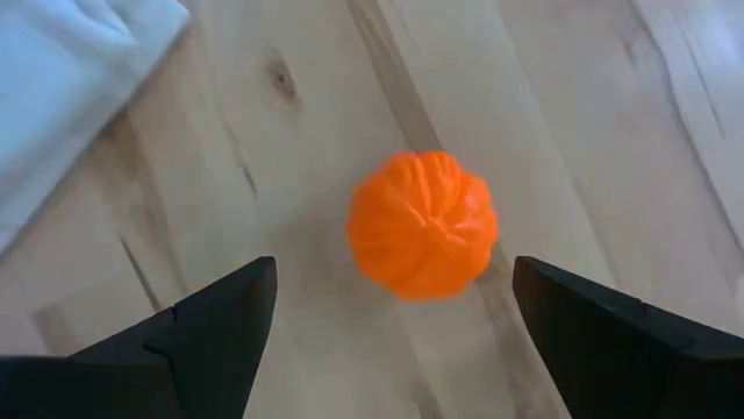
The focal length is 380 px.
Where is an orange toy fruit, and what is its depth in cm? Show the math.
Location: (422, 231)
Endpoints: (362, 181), (483, 270)
Apparent size = sqrt((483 - 362)^2 + (270 - 181)^2) = 150 px
Real size ≈ 4.9 cm
Distance from the camera = focal length * real size / apparent size = 380 * 4.9 / 150 = 12.4 cm
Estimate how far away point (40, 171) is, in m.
0.13
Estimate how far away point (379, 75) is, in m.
0.15
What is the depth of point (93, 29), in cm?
11.0
